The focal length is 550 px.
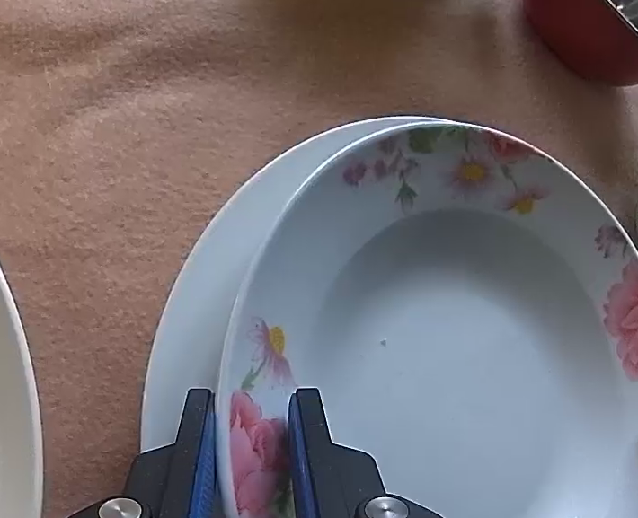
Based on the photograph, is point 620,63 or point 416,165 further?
point 620,63

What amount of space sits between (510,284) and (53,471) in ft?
0.521

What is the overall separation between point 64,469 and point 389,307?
0.347 ft

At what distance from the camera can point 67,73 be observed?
166mm

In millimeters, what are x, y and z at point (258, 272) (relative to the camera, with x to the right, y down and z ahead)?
(-14, 3, 124)

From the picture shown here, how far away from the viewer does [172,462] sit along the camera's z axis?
0.292ft

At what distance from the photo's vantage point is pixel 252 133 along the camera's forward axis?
0.186 meters

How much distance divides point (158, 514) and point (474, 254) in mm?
137

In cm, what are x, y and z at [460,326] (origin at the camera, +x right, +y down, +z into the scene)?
(4.7, 2.2, 17.8)

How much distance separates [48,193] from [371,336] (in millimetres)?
107

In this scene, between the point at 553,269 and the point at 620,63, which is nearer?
the point at 553,269

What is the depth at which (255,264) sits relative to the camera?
4.81 inches

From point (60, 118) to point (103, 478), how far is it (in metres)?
0.112

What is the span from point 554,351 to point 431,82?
4.77 inches

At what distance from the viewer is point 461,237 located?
0.179m

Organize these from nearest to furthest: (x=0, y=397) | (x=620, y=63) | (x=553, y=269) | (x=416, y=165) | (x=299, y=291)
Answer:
(x=0, y=397) → (x=299, y=291) → (x=416, y=165) → (x=553, y=269) → (x=620, y=63)

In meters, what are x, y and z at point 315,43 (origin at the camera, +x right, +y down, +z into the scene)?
(0.000, -0.085, 0.208)

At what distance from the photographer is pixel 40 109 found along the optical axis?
0.159 m

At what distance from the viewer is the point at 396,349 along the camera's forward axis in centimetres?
16.6

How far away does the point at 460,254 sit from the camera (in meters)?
0.180

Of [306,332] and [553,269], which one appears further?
[553,269]

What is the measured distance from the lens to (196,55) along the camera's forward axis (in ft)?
0.609

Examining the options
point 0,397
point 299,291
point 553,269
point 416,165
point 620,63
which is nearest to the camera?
point 0,397
